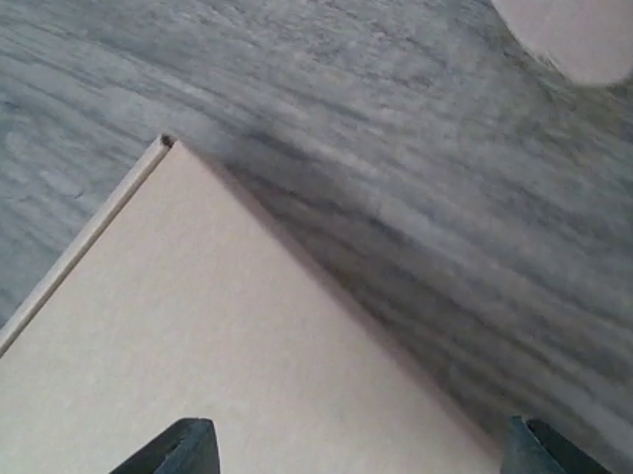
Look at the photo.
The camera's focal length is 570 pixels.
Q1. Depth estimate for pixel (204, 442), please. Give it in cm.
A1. About 8.9 cm.

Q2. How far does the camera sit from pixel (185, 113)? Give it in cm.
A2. About 20.3 cm.

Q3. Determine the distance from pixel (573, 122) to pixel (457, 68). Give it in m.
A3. About 0.038 m.

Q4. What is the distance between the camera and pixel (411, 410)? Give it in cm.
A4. About 13.2 cm.

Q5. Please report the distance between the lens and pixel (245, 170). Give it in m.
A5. About 0.191 m.

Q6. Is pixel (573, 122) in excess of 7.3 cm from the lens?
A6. Yes.

